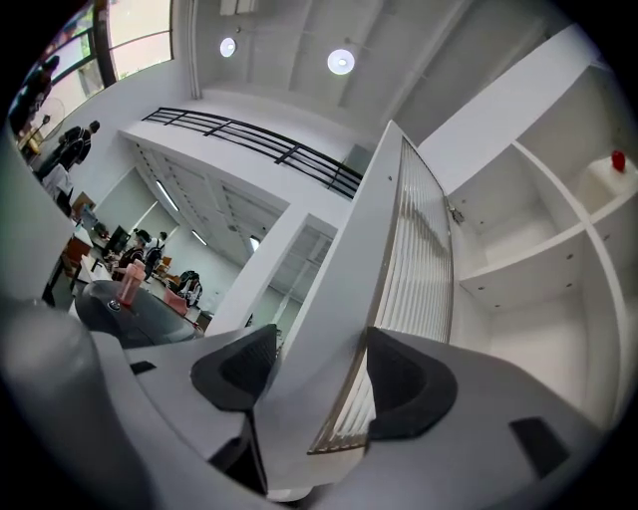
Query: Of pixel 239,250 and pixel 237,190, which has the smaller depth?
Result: Pixel 237,190
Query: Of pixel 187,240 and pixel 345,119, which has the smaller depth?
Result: Pixel 345,119
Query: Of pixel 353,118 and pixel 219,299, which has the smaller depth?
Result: Pixel 353,118
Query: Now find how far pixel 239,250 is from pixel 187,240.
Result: 3.48 metres
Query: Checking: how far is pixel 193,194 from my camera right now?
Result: 2.88 metres
